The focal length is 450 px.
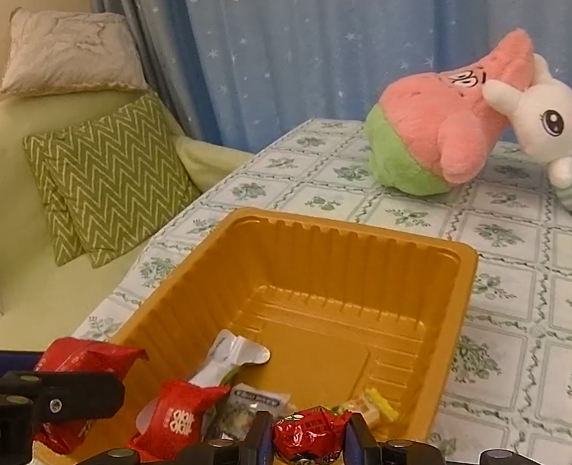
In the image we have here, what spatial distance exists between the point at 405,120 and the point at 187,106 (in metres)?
1.028

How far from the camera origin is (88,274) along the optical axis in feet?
3.566

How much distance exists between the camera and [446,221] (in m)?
0.468

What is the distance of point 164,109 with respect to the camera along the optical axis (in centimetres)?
140.4

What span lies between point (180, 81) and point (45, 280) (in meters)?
0.694

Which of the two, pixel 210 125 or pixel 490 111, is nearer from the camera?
pixel 490 111

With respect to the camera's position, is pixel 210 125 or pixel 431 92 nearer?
pixel 431 92

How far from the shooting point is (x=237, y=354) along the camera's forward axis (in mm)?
324

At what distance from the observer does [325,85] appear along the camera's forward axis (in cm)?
101.1

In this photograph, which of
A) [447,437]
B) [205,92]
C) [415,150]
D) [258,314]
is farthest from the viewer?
[205,92]

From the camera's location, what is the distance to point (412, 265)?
34.4cm

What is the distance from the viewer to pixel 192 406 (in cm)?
25.5

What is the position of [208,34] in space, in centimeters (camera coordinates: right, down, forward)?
(-22.3, -57.7, 121.5)

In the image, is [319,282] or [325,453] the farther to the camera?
[319,282]

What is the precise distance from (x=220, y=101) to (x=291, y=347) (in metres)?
1.116

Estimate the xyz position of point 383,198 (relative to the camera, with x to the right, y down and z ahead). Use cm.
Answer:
(11.3, -4.2, 52.6)

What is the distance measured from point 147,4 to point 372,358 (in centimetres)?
127.7

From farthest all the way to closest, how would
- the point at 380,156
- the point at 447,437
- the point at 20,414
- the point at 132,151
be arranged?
the point at 132,151 > the point at 380,156 > the point at 447,437 > the point at 20,414

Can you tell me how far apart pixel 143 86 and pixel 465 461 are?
4.278ft

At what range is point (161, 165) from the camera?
4.026 feet

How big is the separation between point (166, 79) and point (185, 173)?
329 millimetres

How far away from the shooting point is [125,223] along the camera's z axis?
1.153 meters

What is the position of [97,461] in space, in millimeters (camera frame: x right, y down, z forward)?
(-39, 45, 79)
